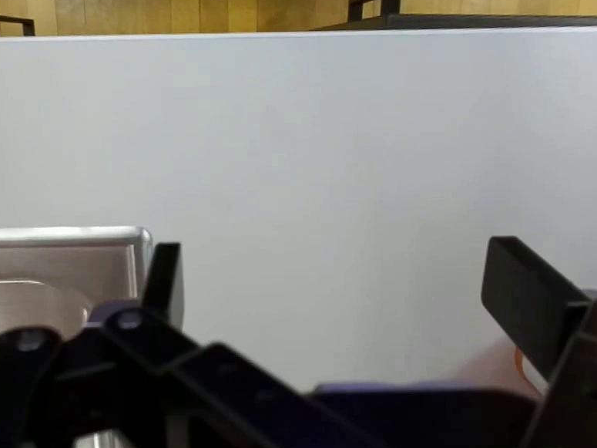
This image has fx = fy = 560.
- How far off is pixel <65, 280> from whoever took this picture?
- 13.2 inches
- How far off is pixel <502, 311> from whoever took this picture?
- 6.3 inches
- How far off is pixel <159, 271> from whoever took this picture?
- 5.4 inches
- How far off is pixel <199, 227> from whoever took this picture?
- 13.4 inches
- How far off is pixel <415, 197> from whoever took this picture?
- 13.8 inches
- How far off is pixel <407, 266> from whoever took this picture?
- 14.3 inches
